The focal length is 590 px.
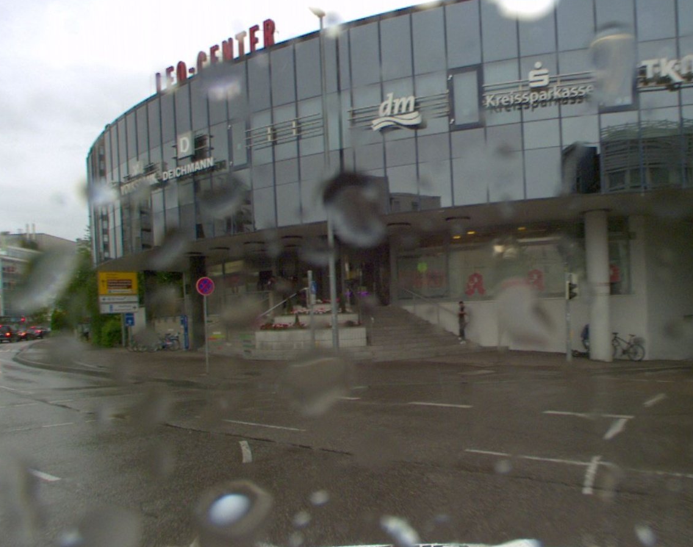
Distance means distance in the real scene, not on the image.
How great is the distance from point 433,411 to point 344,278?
18710 mm

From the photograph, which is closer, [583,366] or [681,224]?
[583,366]

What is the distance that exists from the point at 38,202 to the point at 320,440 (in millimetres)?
38156

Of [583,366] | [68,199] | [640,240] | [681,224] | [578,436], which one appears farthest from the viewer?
[68,199]

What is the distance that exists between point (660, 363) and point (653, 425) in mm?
15181

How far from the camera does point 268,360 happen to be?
22.8m

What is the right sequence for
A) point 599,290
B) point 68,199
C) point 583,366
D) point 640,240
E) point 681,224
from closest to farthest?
point 583,366 → point 599,290 → point 640,240 → point 681,224 → point 68,199

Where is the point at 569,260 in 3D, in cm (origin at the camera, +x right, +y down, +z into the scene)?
(730, -43, 1868)

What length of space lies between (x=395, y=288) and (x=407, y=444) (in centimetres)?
1912

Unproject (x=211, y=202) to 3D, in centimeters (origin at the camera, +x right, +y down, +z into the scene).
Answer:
(-546, -283, 2560)

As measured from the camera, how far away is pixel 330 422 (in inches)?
386

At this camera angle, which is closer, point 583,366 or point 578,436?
point 578,436

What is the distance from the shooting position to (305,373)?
19.2 m

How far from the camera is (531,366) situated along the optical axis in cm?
1894

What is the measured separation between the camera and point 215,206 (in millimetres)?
20778

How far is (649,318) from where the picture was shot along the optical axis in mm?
22113

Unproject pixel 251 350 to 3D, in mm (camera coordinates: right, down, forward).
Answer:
(-3716, 3105, 24270)

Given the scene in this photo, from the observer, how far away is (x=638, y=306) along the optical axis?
22.2 meters

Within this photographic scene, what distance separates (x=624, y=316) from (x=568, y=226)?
4.17 m

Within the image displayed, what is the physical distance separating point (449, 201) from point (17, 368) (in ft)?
106

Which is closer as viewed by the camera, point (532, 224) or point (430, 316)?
point (532, 224)

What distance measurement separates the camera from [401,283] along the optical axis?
26.3 metres

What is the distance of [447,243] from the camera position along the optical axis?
25.2 meters
